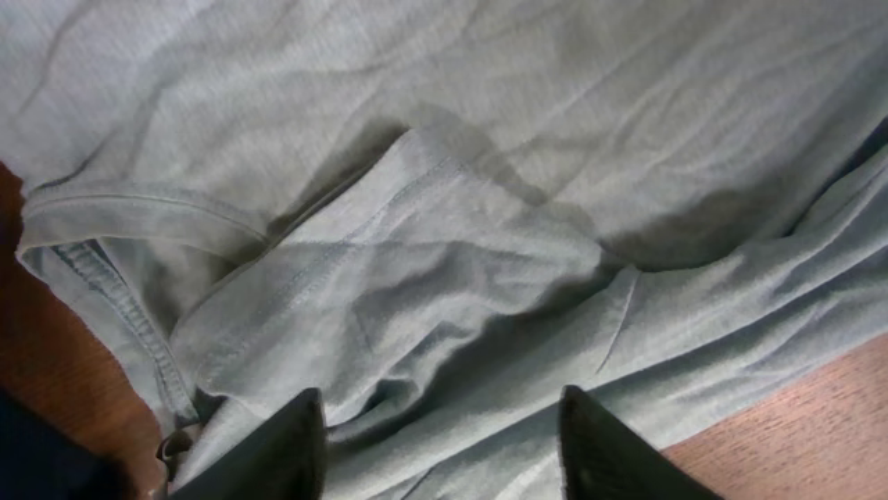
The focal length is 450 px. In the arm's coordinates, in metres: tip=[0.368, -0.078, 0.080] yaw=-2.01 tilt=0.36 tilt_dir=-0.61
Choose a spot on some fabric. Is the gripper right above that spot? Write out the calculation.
Fabric: at (430, 207)
Spot straight below the gripper: (428, 318)
Gap right in the picture ~ 0.001 m
Gap up in the picture ~ 0.042 m
Picture right, in the arm's axes = (cos(yaw), sin(yaw)) = (cos(-2.01), sin(-2.01)) = (-0.425, -0.905)
Picture up, in the arm's axes = (-sin(yaw), cos(yaw)) = (0.905, -0.425)
Move = gap right * picture right + gap up * picture up = 0.001 * (-0.425, -0.905) + 0.042 * (0.905, -0.425) = (0.038, -0.019) m
New position = tip + move = (0.368, -0.078) + (0.038, -0.019) = (0.406, -0.097) m
Length of the move = sqrt(0.038**2 + (-0.019)**2) = 0.042 m
Lined up (within 0.02 m)? 0.042 >= 0.02, so no
